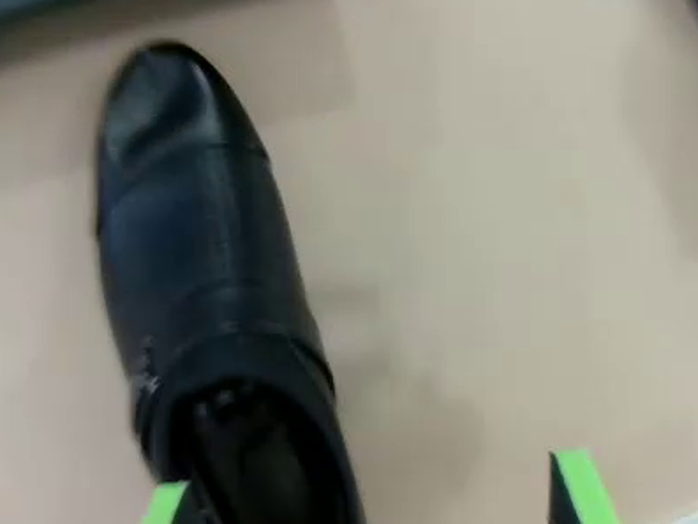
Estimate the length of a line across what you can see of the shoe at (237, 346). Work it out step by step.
Physical span ≈ 7.6 cm
Edge pixels: (128, 372), (315, 329)
Apparent span = sqrt((315 - 128)^2 + (372 - 329)^2) = 192 px
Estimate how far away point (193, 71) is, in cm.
28.3
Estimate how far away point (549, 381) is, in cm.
32.8
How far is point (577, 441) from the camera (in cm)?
32.8
